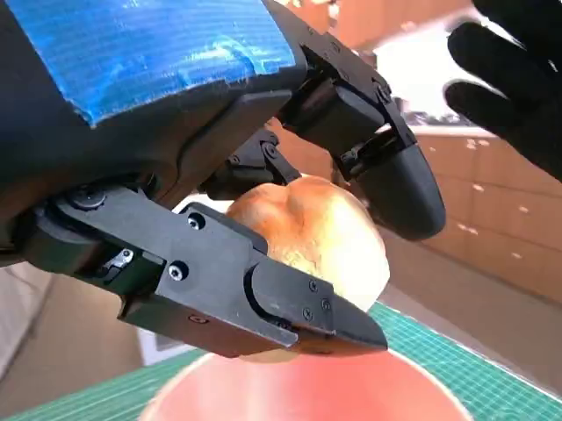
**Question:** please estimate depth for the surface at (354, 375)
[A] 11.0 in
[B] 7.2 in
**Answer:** A

